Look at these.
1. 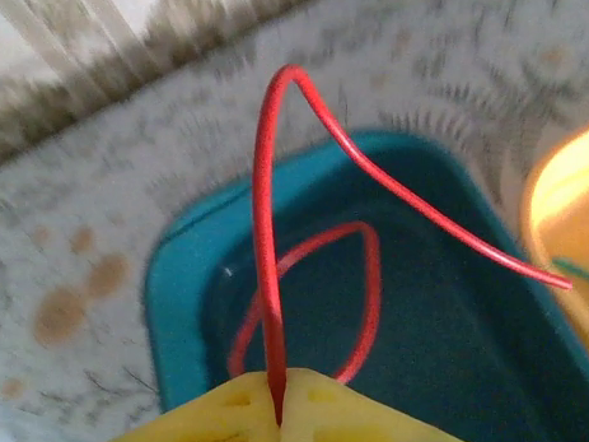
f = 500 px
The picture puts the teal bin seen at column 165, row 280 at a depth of 248 millimetres.
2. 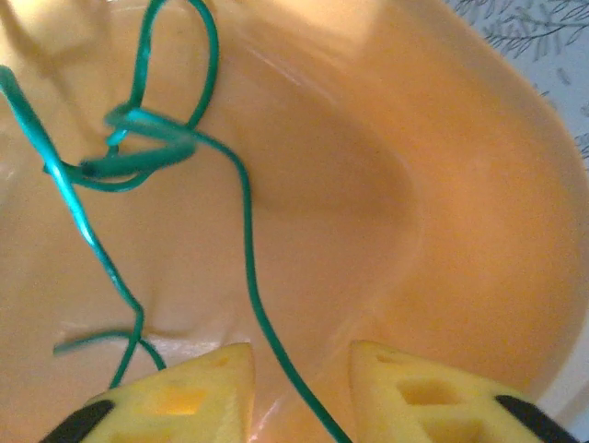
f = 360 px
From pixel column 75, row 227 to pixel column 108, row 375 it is 62 millimetres.
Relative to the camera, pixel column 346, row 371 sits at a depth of 141 millimetres.
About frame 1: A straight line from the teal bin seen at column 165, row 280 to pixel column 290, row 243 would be 81 millimetres long.
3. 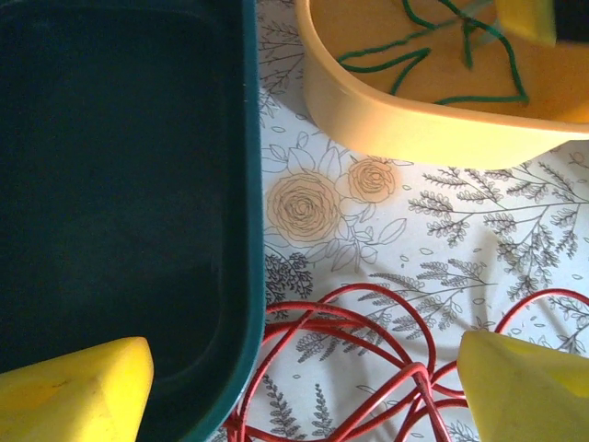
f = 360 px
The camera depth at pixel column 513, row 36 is 230 millimetres.
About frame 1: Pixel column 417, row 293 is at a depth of 269 millimetres.
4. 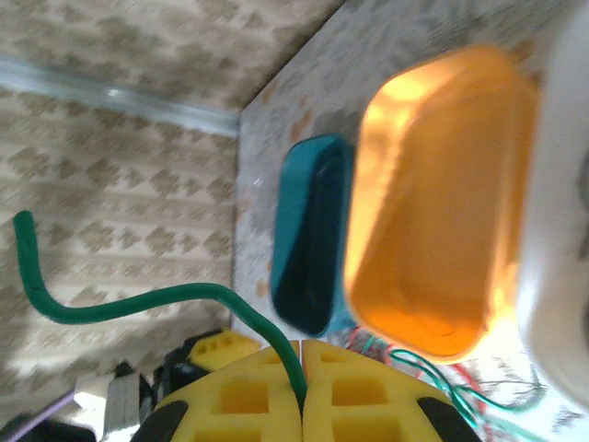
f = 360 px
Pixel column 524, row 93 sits 235 millimetres from the camera.
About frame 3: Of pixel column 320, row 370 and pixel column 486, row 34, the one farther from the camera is pixel column 486, row 34.
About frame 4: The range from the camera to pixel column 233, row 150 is 967 millimetres.
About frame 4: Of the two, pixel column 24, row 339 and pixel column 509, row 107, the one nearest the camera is pixel column 509, row 107.
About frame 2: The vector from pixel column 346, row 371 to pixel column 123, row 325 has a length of 89 millimetres.
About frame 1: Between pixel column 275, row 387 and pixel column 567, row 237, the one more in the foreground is pixel column 275, row 387.
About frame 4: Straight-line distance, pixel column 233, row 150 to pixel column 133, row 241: 348 millimetres.
